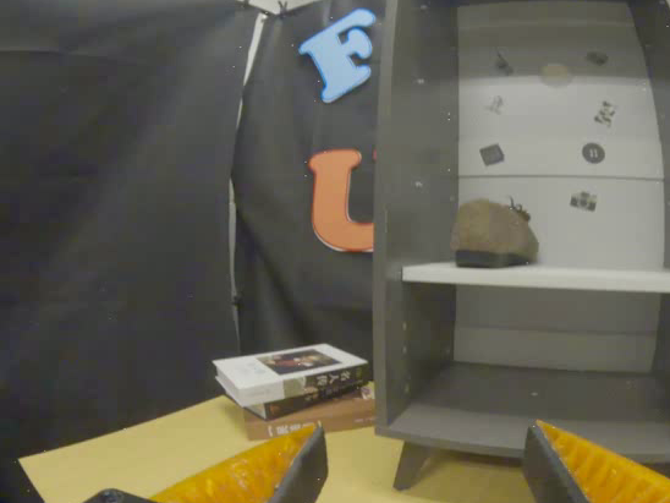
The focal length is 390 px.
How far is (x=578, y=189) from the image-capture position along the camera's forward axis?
21.49 inches

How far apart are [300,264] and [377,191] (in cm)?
68.5

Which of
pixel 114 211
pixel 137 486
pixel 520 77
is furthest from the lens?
pixel 114 211

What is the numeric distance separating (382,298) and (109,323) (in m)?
0.83

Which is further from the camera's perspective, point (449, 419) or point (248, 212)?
point (248, 212)

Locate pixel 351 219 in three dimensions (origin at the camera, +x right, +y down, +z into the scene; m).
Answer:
(0.041, -0.095, 1.028)

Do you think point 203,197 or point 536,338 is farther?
point 203,197

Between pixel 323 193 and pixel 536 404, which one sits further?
pixel 323 193

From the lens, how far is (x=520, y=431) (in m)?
0.38

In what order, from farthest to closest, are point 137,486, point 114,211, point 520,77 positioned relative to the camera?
point 114,211 > point 520,77 > point 137,486

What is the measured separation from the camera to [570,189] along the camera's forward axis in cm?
55.4

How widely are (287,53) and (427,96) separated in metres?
0.89

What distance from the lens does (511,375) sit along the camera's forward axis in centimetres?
55.7

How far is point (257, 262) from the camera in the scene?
116.6cm

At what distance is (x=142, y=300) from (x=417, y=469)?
860 mm

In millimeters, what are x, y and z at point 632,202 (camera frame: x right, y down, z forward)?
(469, -102, 496)

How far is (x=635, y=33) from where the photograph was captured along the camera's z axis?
46.2 centimetres

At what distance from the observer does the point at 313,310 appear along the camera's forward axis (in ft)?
3.52

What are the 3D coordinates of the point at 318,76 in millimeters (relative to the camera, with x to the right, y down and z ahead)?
(-80, -630, 1133)

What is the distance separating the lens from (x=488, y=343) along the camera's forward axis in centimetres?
61.8

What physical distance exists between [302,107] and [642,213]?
3.242ft

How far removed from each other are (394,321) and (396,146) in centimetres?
23.5

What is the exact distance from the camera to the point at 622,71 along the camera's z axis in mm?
488
